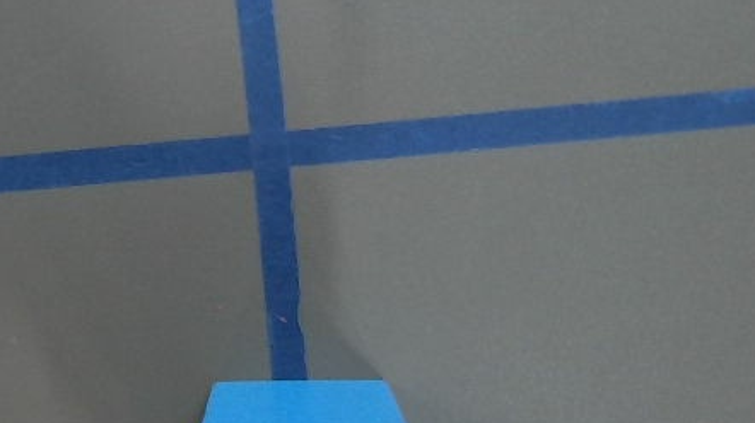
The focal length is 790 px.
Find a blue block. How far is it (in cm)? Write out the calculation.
Position in the image: (253, 410)
Edges: (205, 412), (398, 409)
Size in the image = √((398 - 205)² + (412 - 409)²) = 193 px
Actual size ≈ 4.8 cm
Distance = focal length × actual size / size in the image = 790 × 4.8 / 193 = 19.6 cm
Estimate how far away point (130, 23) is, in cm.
22.0
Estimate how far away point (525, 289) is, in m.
0.22
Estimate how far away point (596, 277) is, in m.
0.22
